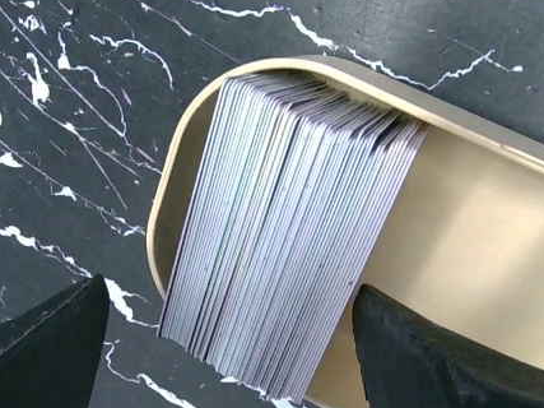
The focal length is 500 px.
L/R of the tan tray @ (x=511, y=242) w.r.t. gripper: right
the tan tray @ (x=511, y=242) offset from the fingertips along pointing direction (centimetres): 2
